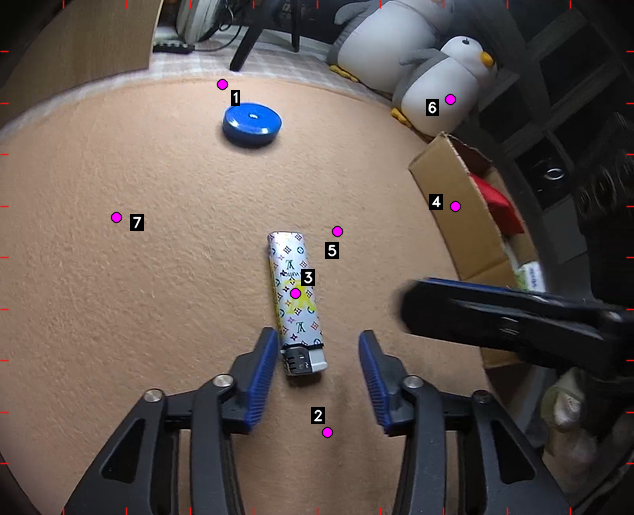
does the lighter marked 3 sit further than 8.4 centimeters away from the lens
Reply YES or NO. YES
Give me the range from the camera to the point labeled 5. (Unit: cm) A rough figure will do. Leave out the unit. 18
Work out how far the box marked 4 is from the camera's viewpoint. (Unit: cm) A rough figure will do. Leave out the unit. 21
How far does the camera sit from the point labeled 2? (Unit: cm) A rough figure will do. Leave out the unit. 12
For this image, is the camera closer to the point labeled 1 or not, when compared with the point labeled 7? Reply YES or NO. NO
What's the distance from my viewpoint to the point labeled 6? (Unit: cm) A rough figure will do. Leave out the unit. 26
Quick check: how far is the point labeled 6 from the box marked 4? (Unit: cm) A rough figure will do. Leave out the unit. 20
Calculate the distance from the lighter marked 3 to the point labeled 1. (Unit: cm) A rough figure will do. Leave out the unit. 24
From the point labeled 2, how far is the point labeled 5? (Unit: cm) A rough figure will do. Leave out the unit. 14
